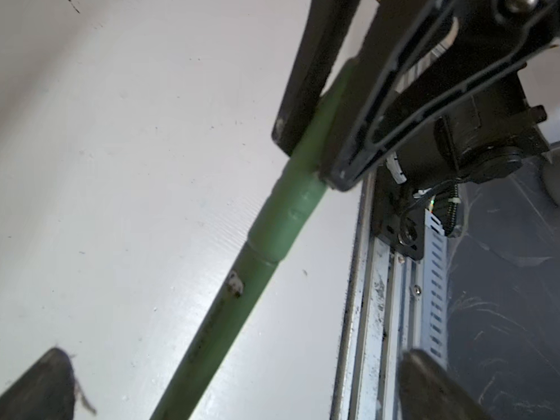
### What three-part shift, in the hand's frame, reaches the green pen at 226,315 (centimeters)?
Approximately 0.2 cm to the left, 0.2 cm up and 1.5 cm forward.

